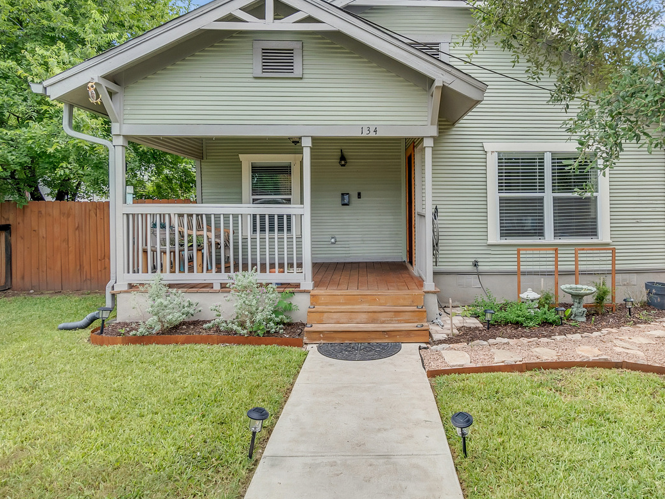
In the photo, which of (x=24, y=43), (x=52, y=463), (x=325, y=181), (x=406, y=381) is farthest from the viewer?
(x=24, y=43)

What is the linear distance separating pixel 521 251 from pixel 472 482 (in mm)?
5173

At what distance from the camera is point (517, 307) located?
6181 mm

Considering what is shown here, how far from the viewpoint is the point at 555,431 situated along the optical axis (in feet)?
10.5

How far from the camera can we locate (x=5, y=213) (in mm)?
9834

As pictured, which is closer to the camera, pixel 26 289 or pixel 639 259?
pixel 639 259

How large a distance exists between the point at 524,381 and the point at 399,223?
4944 mm

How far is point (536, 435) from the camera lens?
317cm

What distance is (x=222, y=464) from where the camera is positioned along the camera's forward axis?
3198 mm

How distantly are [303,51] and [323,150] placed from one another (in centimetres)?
249

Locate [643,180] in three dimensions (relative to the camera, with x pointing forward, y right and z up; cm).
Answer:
(689, 574, 127)

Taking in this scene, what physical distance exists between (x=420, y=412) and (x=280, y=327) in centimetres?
275

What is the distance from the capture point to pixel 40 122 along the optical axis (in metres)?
9.98

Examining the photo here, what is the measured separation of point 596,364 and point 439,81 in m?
4.03

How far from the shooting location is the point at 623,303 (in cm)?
694

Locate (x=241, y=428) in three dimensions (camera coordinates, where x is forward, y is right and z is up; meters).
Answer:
(3.64, -0.69, -1.42)

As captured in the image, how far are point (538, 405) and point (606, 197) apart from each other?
5.04 meters

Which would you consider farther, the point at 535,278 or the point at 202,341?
the point at 535,278

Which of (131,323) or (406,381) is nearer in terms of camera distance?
(406,381)

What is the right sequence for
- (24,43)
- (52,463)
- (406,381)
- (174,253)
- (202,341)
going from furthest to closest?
(24,43), (174,253), (202,341), (406,381), (52,463)

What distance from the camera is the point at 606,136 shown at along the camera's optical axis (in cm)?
358

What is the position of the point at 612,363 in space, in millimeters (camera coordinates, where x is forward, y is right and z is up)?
(4360, 3119, -1255)

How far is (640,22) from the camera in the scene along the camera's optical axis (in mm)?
4157
